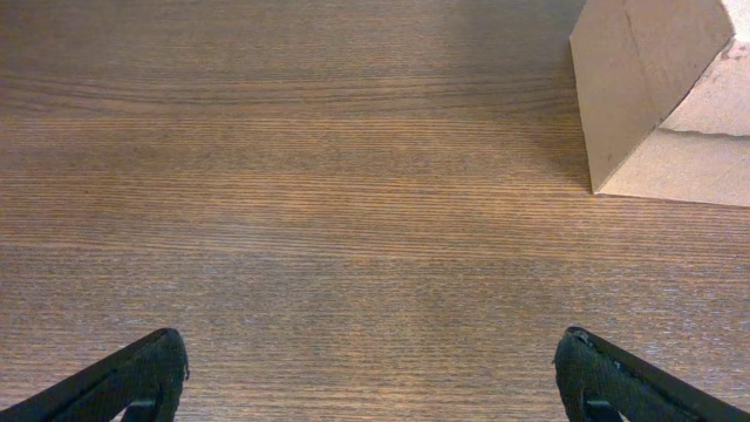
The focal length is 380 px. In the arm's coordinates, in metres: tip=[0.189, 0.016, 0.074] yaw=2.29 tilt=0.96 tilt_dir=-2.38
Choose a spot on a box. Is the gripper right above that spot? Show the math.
Box: pixel (660, 48)
Spot straight below the gripper: (383, 379)
Offset right in the image ≈ 0.120 m
Offset up in the image ≈ 0.122 m
Image right, in the arm's axes = (cos(yaw), sin(yaw)) = (cos(2.29), sin(2.29)) = (-0.659, 0.752)
Image up, in the arm's axes = (-sin(yaw), cos(yaw)) = (-0.752, -0.659)
Move = offset right × image right + offset up × image up = 0.120 × (-0.659, 0.752) + 0.122 × (-0.752, -0.659) = (-0.171, 0.010) m
Goal = tip + move = (0.189, 0.016) + (-0.171, 0.010) = (0.018, 0.026) m
Length of the move = √((-0.171)² + 0.010²) = 0.171 m
Lined up (within 0.02 m)? 0.171 ≥ 0.02, so no
